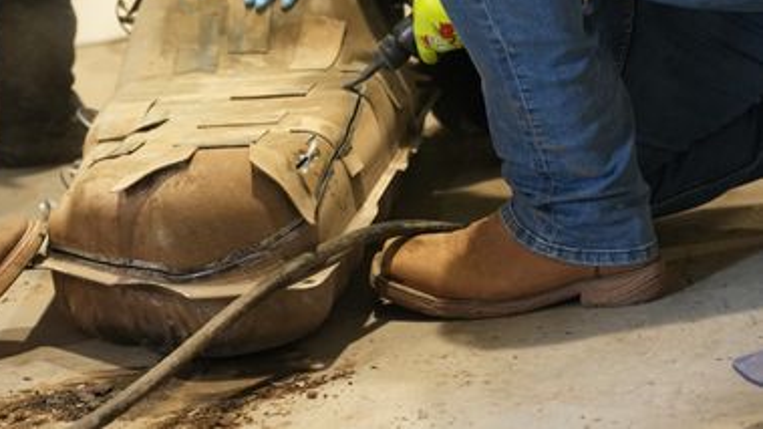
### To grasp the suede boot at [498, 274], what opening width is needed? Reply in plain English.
The suede boot at [498, 274] is approximately 0.11m in width.

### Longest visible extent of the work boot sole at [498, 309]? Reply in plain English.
Based on the photo, the length of the work boot sole at [498, 309] is estimated at 0.31m.

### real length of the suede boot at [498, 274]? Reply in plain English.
The estimated length of the suede boot at [498, 274] is 0.32m.

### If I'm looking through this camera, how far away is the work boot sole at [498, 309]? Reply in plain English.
In this image, the depth of the work boot sole at [498, 309] is roughly 2.33m.

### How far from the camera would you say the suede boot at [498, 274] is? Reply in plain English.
The camera's distance to the suede boot at [498, 274] comes out to 2.32m.

